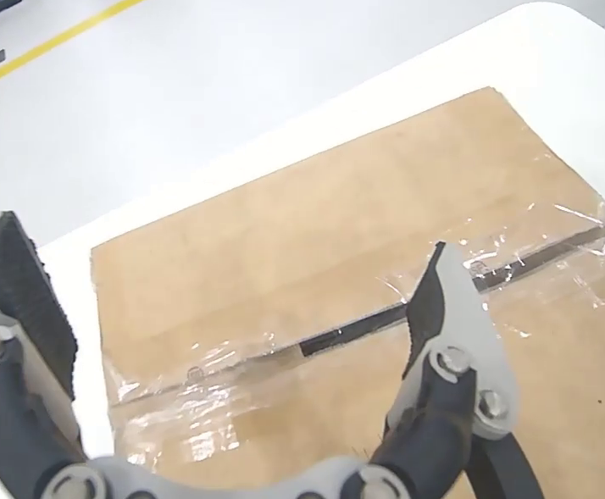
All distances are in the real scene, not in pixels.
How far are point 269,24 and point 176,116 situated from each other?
0.549 m

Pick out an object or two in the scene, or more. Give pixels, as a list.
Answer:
- clear tape (179, 396)

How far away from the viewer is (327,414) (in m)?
0.222

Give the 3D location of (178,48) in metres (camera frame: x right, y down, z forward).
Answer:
(-0.508, -0.839, 1.581)

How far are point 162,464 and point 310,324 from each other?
0.378ft

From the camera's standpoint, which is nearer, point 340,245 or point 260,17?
point 340,245

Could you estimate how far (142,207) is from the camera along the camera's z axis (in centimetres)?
49.3

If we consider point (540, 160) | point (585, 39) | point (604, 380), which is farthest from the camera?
point (585, 39)

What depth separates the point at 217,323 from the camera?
0.822ft

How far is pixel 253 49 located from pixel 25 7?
1544 millimetres

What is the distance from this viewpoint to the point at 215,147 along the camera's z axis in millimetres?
1320

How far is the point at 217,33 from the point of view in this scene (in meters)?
1.587

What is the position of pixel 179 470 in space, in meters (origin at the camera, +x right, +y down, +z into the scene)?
(-0.067, 0.122, 0.219)

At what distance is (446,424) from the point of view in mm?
82

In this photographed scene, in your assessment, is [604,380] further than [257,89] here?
No

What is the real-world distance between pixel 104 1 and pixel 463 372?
2.392 meters

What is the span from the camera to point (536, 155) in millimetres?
270

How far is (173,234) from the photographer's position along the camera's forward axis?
278 mm
